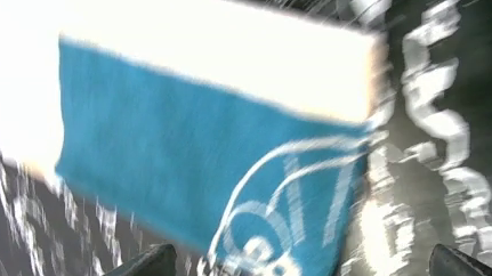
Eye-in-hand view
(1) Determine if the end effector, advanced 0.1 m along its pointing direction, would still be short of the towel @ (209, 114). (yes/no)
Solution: yes
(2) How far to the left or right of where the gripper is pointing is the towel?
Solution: 0.069 m left
